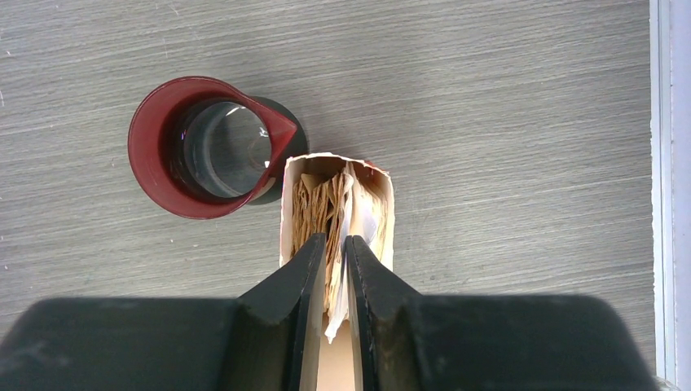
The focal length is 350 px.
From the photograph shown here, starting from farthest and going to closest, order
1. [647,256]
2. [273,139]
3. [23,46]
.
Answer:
[647,256]
[23,46]
[273,139]

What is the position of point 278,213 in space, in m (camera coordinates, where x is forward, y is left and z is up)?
(0.313, 0.056, -0.012)

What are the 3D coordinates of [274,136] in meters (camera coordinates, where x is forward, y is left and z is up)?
(0.192, 0.037, 0.035)

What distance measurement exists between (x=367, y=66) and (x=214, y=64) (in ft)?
0.426

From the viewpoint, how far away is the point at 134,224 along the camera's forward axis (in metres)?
0.312

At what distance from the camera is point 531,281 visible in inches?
12.74

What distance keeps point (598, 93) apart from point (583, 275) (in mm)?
164

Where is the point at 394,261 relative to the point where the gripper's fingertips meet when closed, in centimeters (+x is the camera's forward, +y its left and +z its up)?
(17.0, -5.1, -3.7)

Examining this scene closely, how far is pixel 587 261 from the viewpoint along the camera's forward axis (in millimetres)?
322

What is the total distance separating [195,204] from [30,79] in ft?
0.759

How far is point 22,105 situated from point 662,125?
0.558 metres

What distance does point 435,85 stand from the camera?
11.86 inches

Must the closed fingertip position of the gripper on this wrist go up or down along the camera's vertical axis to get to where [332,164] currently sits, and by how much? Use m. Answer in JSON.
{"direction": "up", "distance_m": 0.036}

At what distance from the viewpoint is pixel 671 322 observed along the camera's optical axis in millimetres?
330

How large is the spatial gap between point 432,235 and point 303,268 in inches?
9.20

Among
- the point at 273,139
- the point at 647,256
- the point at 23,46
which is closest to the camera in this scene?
the point at 273,139

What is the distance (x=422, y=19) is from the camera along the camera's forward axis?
29.5cm

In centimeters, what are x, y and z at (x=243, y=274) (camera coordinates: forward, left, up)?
(31.9, 8.9, -6.7)

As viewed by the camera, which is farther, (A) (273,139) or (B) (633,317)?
(B) (633,317)

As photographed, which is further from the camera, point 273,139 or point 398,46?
point 398,46

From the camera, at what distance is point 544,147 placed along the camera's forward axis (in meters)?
0.308

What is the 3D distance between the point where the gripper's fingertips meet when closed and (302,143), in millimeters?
167

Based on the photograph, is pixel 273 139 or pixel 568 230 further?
pixel 568 230

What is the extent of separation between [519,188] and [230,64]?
10.79 inches

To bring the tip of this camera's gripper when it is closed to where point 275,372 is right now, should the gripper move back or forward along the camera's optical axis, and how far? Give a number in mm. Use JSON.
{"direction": "back", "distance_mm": 93}

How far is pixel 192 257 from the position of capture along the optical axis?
317 mm

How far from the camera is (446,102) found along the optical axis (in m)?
0.303
